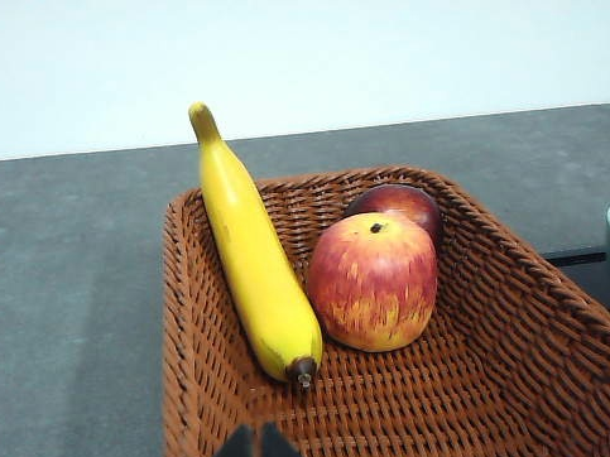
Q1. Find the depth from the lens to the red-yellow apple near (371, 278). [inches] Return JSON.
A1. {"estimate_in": 11.3}

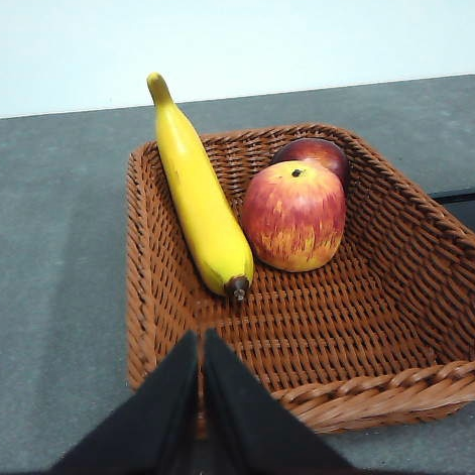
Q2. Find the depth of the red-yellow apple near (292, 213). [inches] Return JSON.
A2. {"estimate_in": 11.3}

